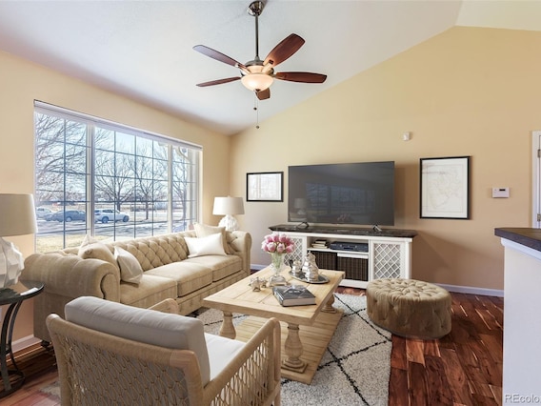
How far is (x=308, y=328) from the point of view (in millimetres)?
2800

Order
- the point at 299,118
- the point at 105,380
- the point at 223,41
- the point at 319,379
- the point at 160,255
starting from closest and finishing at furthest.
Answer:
the point at 105,380
the point at 319,379
the point at 223,41
the point at 160,255
the point at 299,118

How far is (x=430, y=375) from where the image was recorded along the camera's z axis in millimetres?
2133

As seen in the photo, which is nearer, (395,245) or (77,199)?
(77,199)

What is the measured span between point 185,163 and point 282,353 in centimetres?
326

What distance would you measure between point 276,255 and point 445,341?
164cm

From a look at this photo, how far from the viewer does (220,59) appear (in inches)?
89.5

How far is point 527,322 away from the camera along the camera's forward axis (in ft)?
3.85

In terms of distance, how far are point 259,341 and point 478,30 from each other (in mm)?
4686

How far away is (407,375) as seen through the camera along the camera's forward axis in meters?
2.13

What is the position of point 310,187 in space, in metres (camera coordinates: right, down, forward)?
(0.61, -0.25, 4.64)

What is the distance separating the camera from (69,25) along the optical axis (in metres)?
2.20

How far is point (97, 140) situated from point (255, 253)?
3.07 m

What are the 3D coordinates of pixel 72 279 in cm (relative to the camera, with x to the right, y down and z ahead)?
(-147, 57, 215)

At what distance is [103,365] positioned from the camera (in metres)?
1.13

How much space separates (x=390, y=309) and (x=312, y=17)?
287 cm

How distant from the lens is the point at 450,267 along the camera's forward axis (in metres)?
4.13

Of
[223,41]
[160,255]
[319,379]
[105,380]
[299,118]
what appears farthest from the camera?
[299,118]

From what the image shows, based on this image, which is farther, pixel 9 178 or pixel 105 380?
pixel 9 178

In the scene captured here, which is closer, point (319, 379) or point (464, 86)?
point (319, 379)

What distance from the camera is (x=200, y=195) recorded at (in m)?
4.85

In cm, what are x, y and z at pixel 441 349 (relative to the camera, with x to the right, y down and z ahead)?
(141, 121, 250)

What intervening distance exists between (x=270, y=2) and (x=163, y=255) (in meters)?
2.87
